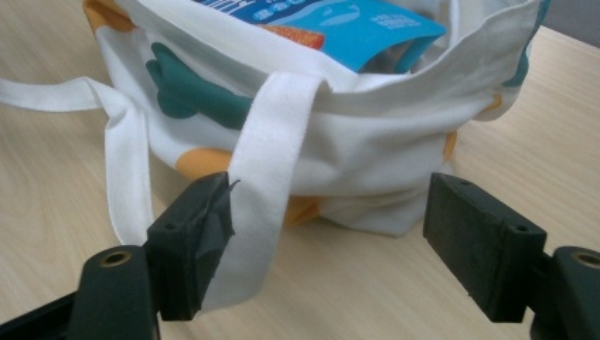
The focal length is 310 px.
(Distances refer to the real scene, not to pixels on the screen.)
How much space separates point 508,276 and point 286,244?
15.0 cm

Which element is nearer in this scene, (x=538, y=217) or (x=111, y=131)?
(x=111, y=131)

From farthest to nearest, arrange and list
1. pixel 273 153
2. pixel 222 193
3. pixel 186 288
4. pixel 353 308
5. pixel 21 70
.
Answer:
pixel 21 70 → pixel 353 308 → pixel 273 153 → pixel 222 193 → pixel 186 288

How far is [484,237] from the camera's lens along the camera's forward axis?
0.07m

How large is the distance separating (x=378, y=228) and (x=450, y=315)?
0.212 feet

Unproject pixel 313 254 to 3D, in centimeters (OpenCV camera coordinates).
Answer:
(0.9, 5.5, 20.2)

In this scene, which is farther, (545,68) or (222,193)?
(545,68)

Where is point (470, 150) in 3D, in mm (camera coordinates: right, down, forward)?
(144, -16, 257)

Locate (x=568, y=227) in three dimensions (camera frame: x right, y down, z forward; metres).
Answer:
(0.193, 0.041, 0.220)

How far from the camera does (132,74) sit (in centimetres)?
22.1

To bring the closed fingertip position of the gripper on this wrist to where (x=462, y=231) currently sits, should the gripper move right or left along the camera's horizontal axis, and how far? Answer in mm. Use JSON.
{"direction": "right", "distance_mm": 35}

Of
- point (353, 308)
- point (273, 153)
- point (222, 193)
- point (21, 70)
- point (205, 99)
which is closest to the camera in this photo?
point (222, 193)

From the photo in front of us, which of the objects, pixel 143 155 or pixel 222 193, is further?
pixel 143 155

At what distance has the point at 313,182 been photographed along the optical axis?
0.14m

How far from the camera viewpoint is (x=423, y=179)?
0.564ft

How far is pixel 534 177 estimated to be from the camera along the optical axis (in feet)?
0.80

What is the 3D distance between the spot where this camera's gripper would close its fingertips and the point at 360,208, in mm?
89

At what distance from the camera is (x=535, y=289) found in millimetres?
67

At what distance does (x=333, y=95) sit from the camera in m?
0.13

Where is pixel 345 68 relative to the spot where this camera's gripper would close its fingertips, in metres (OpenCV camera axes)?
(0.014, -0.057, 0.041)

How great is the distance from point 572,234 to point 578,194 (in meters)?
0.04

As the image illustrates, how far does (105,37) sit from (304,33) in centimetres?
15.3

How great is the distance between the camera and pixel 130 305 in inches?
2.04

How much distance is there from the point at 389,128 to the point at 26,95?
244 mm

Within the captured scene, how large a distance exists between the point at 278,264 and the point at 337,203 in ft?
0.20

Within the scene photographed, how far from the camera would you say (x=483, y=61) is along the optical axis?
14.8cm

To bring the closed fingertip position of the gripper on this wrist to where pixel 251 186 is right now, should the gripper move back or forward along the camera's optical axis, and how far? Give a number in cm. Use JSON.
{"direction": "back", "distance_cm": 1.9}
